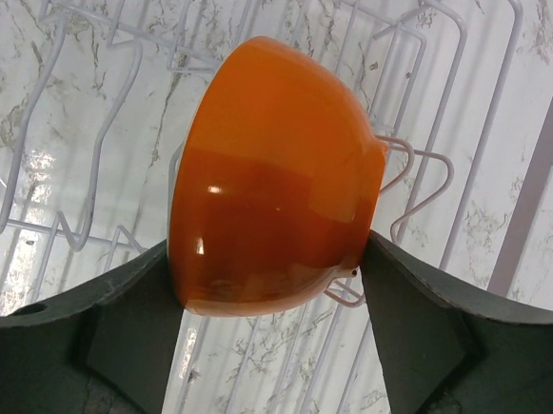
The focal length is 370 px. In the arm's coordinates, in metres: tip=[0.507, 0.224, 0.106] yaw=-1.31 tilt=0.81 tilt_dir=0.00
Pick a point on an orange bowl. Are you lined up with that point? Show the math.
Orange bowl: pixel (283, 162)
Going straight down, the gripper lands at: (273, 238)
Error right in the image: about -0.005 m (as if seen from straight overhead; perspective puts the point's pixel right of the landing spot)
Error up in the image: about 0.030 m
Image right, in the arm's axes = (cos(yaw), sin(yaw)) = (cos(-1.31), sin(-1.31)) = (0.258, -0.966)
Image up, in the arm's axes = (-sin(yaw), cos(yaw)) = (0.966, 0.258)
Move = error right * image right + error up * image up = -0.005 * (0.258, -0.966) + 0.030 * (0.966, 0.258) = (0.028, 0.013) m
New position = tip + move = (0.507, 0.224) + (0.028, 0.013) = (0.535, 0.237) m
Distance to move = sqrt(0.028^2 + 0.013^2) = 0.031 m
Lined up (within 0.02 m)? 0.031 >= 0.02, so no
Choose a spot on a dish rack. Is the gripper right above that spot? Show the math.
Dish rack: pixel (115, 18)
Going straight down, the gripper lands at: (273, 238)
Error right in the image: about -0.067 m
Error up in the image: about 0.108 m
Image right, in the arm's axes = (cos(yaw), sin(yaw)) = (cos(-1.31), sin(-1.31)) = (0.258, -0.966)
Image up, in the arm's axes = (-sin(yaw), cos(yaw)) = (0.966, 0.258)
Move = error right * image right + error up * image up = -0.067 * (0.258, -0.966) + 0.108 * (0.966, 0.258) = (0.087, 0.093) m
New position = tip + move = (0.507, 0.224) + (0.087, 0.093) = (0.594, 0.317) m
Distance to move = sqrt(0.087^2 + 0.093^2) = 0.127 m
Lined up (within 0.02 m)? 0.127 >= 0.02, so no
